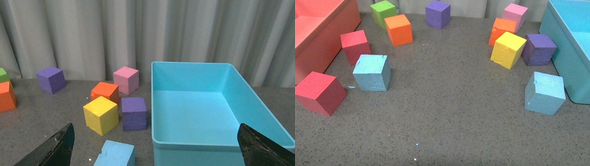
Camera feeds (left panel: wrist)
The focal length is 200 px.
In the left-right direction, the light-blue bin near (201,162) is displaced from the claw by 106mm to the right.
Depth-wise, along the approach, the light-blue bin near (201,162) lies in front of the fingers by 159mm.
